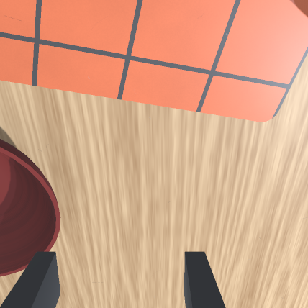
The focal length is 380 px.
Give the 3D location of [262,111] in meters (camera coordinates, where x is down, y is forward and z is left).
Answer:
(-0.029, 0.262, -0.074)

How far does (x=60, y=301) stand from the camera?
37.4 centimetres

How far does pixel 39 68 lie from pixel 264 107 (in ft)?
0.491

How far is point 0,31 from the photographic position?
212mm

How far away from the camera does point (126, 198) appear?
0.299 metres

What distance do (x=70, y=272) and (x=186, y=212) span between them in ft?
0.415

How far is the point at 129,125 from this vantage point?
25.8 centimetres

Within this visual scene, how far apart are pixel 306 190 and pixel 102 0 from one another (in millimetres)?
217

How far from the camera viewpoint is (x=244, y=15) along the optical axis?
0.222m

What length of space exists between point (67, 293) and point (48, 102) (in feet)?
0.697

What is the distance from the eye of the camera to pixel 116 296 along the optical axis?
0.378 metres

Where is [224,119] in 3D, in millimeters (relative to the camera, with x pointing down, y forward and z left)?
(-24, 264, -49)

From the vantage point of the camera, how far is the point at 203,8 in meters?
0.217

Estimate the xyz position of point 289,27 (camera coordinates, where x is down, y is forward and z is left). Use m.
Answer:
(-0.075, 0.229, -0.080)

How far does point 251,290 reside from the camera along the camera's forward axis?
0.393m

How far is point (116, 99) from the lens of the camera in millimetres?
246
